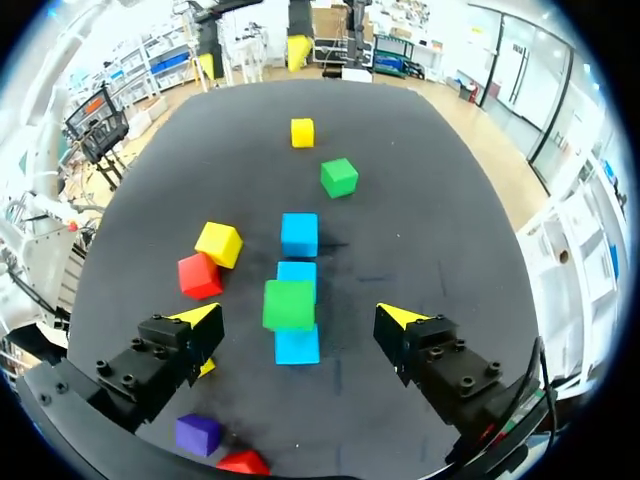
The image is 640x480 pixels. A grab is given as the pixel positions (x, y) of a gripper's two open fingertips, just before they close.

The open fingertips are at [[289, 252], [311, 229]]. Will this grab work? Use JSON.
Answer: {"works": false, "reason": "too_narrow"}

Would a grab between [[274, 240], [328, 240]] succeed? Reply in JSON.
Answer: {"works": true}

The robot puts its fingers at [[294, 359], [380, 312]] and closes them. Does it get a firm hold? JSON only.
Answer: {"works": false, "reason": "slips"}

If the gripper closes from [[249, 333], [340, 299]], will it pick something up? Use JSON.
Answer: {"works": true}

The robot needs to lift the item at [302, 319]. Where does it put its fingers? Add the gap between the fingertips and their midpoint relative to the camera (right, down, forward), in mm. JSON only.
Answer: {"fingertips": [[257, 310], [328, 311]], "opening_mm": 53, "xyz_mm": [-10, 58, 147]}

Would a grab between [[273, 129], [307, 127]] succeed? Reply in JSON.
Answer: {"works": false, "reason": "slips"}

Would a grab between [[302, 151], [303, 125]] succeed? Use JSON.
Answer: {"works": true}

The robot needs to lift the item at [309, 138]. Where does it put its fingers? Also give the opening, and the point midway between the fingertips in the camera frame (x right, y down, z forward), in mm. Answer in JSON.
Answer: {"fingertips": [[285, 137], [321, 137]], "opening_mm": 53, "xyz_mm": [-4, -141, 291]}

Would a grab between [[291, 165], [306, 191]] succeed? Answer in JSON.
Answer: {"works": false, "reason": "misses"}

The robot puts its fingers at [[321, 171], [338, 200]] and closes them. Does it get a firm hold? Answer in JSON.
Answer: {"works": true}

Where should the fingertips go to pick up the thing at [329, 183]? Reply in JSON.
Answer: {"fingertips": [[310, 170], [357, 203]]}

